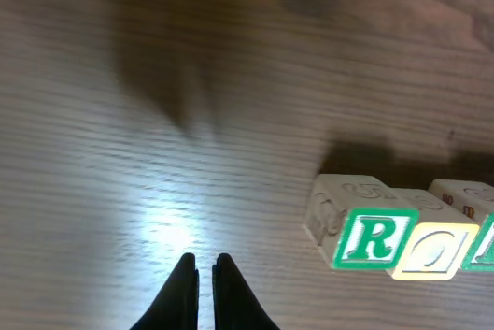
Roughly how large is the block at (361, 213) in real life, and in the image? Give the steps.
Real span ≈ 4.1 cm
Endpoints: (359, 268), (363, 176)
Span in pixels = sqrt((363 - 359)^2 + (268 - 176)^2) = 92 px
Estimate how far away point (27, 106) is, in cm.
11.5
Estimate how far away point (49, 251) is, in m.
0.14
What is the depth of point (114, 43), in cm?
11.0
